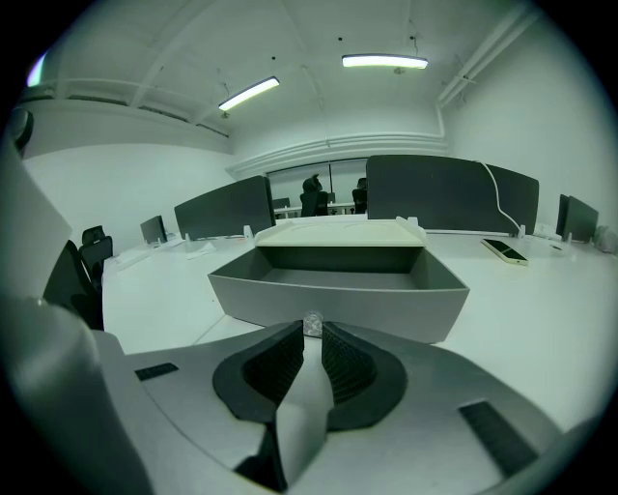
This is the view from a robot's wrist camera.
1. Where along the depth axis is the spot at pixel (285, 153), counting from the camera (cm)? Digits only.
289
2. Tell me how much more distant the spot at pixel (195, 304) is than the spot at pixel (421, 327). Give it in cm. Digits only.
8
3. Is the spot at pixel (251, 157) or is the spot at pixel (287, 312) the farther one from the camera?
spot at pixel (251, 157)
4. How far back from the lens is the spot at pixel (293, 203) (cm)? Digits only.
394
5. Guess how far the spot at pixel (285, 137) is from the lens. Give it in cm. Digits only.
291
